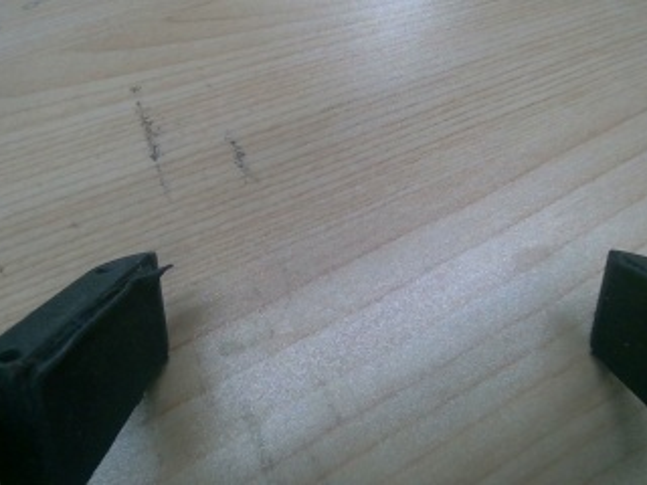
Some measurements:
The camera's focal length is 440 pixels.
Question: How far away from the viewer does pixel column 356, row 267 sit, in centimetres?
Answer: Approximately 10.6 centimetres.

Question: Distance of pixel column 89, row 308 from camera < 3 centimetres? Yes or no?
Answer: No.

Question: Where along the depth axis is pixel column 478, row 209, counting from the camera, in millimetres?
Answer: Approximately 113 millimetres.

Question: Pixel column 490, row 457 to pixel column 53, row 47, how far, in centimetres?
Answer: Approximately 16.9 centimetres.

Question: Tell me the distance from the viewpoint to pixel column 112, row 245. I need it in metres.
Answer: Approximately 0.109 metres.

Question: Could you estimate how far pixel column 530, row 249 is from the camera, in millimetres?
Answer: Approximately 107 millimetres.

